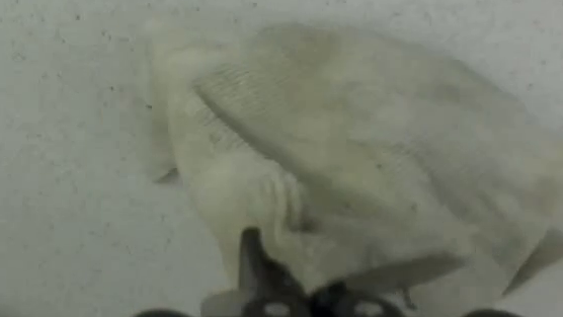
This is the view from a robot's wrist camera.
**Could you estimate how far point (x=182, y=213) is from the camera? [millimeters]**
approx. 465 millimeters

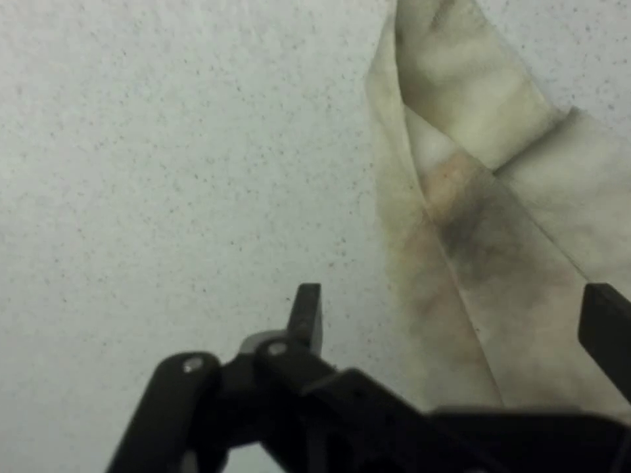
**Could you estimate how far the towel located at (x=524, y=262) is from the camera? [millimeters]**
approx. 259 millimeters

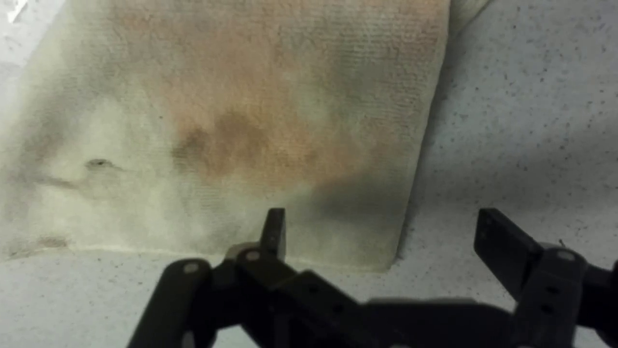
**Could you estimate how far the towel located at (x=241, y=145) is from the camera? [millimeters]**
approx. 184 millimeters

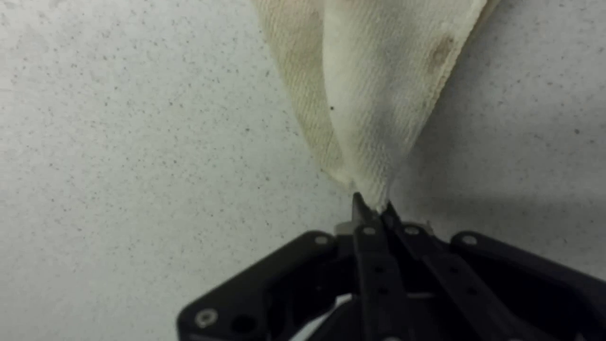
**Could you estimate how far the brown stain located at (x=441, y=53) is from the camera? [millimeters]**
approx. 156 millimeters

